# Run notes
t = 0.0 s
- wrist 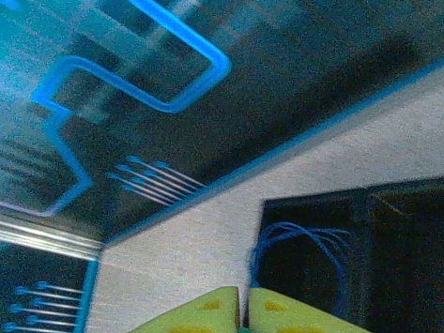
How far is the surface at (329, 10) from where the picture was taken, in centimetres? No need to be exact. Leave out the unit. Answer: 36
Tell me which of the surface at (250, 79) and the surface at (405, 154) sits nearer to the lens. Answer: surface at (405, 154)
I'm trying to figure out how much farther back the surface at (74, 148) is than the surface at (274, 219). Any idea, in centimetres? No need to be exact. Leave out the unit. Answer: 20
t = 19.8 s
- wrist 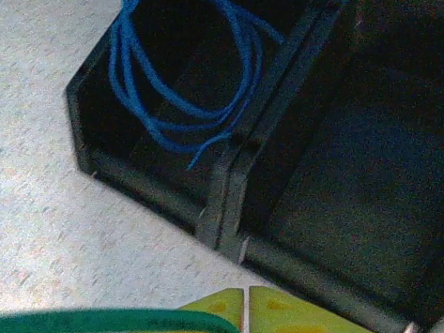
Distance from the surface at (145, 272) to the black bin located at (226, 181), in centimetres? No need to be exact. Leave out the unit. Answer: 12
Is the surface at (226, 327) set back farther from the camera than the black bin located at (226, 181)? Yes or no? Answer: no
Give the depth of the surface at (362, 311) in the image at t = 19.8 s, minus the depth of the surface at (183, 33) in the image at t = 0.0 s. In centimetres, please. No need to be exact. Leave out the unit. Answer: -22
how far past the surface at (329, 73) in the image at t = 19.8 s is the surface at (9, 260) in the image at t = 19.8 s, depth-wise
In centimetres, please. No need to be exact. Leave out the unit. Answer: 8
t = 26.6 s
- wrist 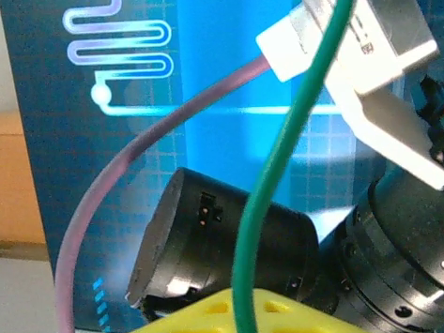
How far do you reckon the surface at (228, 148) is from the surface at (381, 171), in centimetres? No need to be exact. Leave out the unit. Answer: 27
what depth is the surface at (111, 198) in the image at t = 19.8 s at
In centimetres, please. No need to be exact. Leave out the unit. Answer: 29
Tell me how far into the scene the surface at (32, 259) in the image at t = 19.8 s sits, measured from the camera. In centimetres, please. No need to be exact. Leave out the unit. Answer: 29
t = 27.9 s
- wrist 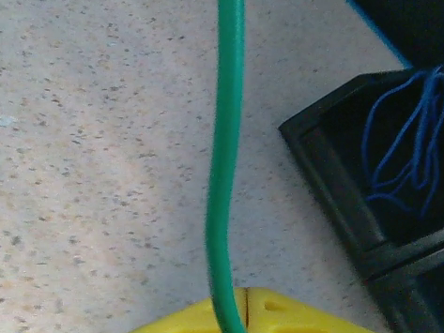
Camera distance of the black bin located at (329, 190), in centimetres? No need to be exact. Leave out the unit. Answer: 25
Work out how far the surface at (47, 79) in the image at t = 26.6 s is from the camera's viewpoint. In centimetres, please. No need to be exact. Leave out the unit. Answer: 71
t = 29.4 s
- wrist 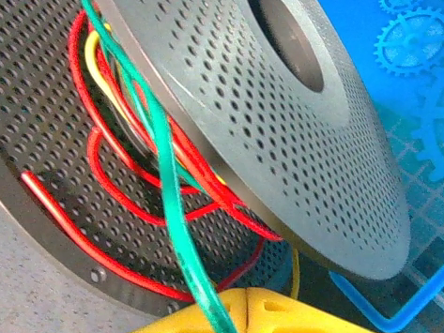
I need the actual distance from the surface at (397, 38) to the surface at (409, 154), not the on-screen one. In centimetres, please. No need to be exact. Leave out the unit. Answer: 21
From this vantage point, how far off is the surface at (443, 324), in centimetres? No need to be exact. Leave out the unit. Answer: 45
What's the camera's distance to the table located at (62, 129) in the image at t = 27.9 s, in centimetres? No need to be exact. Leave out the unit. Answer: 23
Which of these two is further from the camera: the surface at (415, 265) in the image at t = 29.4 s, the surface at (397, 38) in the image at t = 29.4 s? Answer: surface at (397, 38) in the image at t = 29.4 s
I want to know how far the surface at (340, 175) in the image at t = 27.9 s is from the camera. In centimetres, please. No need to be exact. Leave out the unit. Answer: 25
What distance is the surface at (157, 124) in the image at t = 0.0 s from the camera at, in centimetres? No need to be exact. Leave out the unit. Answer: 52
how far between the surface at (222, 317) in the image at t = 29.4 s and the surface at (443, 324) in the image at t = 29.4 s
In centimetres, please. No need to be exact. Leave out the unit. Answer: 51
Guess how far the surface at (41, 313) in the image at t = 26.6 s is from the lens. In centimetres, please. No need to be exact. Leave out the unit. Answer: 180
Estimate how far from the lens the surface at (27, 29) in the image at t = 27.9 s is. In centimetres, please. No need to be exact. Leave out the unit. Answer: 25
